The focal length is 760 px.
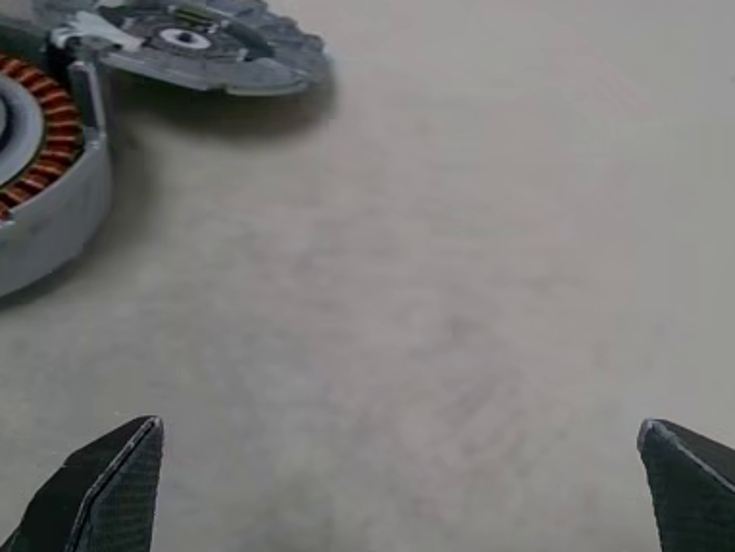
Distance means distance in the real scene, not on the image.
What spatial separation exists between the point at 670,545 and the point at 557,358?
8.6 centimetres

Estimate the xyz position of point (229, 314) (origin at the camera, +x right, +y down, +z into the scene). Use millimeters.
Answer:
(-31, 9, 170)

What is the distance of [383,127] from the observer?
227 millimetres

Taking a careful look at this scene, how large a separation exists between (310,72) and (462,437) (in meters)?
0.116

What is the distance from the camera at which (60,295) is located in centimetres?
16.6

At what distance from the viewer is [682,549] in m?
0.092

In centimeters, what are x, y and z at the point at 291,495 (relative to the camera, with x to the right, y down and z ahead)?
(-1.5, 4.3, 14.4)

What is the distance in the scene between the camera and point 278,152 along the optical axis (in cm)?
21.3

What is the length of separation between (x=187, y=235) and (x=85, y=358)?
0.140 feet

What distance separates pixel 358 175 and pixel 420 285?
0.040 metres

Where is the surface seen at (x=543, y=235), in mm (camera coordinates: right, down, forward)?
(46, -10, 207)

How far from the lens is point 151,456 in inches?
3.74

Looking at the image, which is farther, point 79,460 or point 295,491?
point 295,491

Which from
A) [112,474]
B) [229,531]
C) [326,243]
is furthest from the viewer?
[326,243]

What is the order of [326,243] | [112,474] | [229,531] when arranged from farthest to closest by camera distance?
[326,243] > [229,531] > [112,474]

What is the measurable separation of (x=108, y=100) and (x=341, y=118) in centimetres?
6.6

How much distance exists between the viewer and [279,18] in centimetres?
24.5

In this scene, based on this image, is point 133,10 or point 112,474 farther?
point 133,10

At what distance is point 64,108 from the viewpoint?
184 mm

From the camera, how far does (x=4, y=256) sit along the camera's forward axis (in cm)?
15.4

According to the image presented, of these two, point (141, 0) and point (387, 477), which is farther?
point (141, 0)

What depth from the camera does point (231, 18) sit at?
0.238 meters

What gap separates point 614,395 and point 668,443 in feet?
0.258
